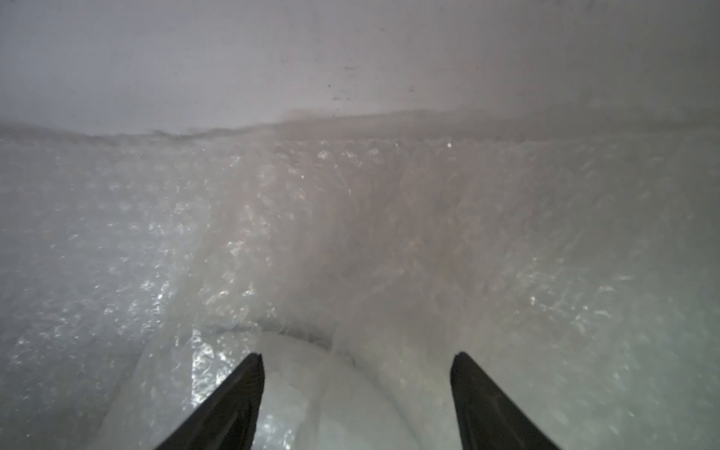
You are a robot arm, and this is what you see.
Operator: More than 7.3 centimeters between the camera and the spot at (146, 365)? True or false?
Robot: True.
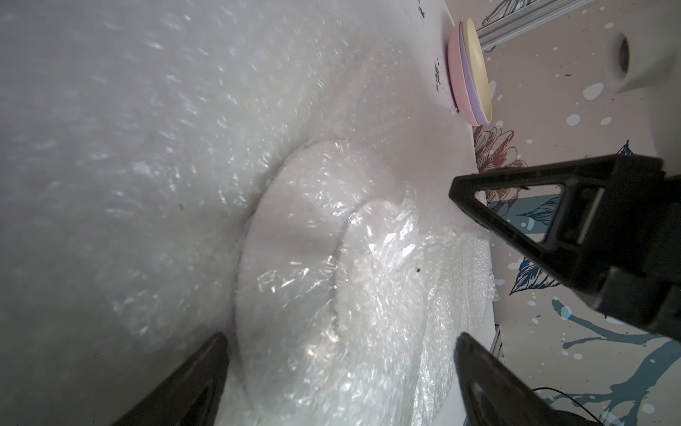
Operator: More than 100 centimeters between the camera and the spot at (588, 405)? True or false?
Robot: False.
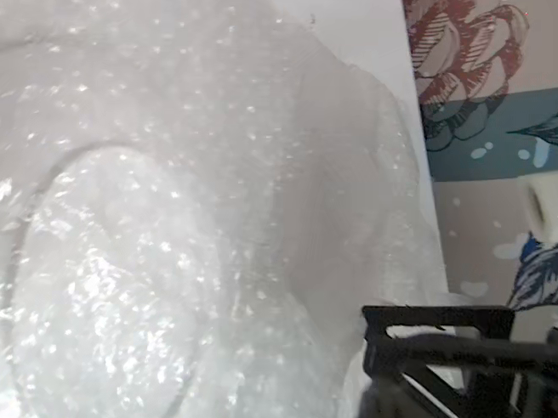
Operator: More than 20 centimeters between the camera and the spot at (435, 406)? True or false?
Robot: True.
